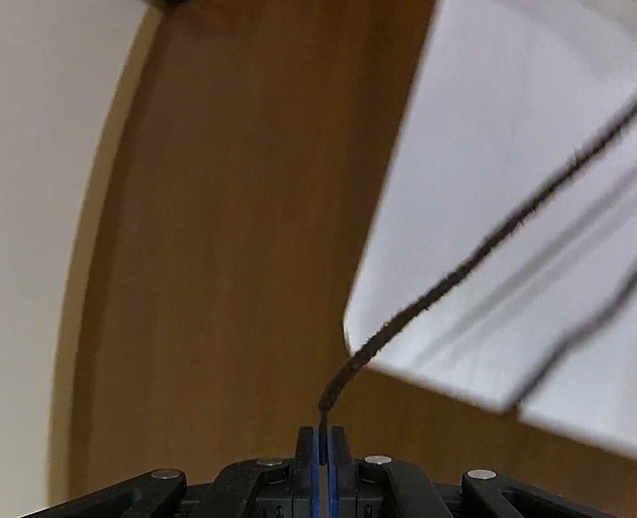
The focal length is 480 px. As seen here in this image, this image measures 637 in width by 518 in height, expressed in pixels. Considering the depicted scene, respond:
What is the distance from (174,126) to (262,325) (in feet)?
2.35

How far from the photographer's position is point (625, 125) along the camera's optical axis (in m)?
0.17

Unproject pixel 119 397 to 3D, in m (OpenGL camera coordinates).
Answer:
(-0.574, -0.383, -1.249)

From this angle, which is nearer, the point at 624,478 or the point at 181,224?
the point at 624,478

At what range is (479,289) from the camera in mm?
189

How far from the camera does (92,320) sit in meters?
1.38

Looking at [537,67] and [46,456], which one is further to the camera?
[46,456]

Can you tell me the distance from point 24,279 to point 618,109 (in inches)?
60.66

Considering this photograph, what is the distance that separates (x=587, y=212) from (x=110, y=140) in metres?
1.60

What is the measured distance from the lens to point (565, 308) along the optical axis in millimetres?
169

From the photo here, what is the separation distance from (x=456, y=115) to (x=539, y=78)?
44 millimetres

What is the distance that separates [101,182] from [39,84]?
0.41 metres

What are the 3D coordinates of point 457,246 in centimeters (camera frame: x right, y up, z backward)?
(5.9, 0.6, -19.8)

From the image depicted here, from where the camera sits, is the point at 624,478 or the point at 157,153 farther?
the point at 157,153

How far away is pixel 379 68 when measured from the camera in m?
1.05

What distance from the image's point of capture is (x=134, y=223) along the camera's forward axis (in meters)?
1.37

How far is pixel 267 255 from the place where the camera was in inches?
42.91

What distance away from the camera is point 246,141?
1.21m

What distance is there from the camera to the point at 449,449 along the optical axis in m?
0.81

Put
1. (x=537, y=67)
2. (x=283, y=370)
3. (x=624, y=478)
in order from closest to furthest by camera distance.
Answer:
(x=537, y=67), (x=624, y=478), (x=283, y=370)

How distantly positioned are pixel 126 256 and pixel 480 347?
1334 millimetres

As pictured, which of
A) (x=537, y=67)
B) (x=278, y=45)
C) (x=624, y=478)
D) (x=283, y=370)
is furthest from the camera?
(x=278, y=45)

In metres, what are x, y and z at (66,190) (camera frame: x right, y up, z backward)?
(-0.816, 0.244, -1.407)
